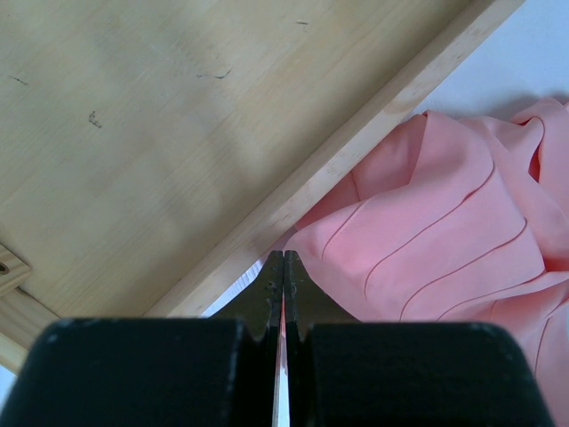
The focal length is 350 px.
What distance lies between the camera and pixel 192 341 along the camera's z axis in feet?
0.11

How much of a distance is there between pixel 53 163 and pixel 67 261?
2.70 inches

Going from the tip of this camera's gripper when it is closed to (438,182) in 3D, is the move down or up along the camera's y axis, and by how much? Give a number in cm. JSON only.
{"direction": "up", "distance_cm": 3.9}

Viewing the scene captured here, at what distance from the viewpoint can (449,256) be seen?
0.24 m

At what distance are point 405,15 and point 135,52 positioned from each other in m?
0.20

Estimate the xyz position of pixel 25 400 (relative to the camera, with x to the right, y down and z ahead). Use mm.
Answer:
(-23, 16, 30)

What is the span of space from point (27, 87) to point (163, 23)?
94mm

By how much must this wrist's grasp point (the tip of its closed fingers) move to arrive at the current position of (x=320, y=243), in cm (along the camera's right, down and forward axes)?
(2.4, 0.0, 8.2)

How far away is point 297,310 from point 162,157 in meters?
0.20

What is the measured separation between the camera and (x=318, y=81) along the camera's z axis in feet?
0.86

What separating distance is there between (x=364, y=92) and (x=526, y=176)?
5.23 inches

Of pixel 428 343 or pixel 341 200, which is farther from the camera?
pixel 341 200

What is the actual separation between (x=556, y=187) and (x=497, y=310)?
111 mm

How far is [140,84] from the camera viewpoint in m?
0.23

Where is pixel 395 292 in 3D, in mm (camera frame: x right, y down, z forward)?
(78, 55, 251)

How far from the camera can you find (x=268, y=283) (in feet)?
0.34

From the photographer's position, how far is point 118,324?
1.37 inches

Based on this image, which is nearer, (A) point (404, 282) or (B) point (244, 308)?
(B) point (244, 308)

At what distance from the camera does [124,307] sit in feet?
0.84

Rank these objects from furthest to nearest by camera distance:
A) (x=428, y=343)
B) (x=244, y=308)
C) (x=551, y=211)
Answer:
1. (x=551, y=211)
2. (x=244, y=308)
3. (x=428, y=343)

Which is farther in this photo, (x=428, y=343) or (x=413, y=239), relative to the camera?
(x=413, y=239)

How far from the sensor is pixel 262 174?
26.4 cm

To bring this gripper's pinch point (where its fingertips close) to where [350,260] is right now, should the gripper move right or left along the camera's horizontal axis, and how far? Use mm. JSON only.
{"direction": "right", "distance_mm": 44}

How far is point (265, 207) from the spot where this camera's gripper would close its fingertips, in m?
0.10

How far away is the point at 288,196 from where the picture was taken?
0.758ft

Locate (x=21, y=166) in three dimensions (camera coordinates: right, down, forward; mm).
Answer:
(-173, -32, 223)

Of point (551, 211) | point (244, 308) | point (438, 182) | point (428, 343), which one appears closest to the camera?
point (428, 343)
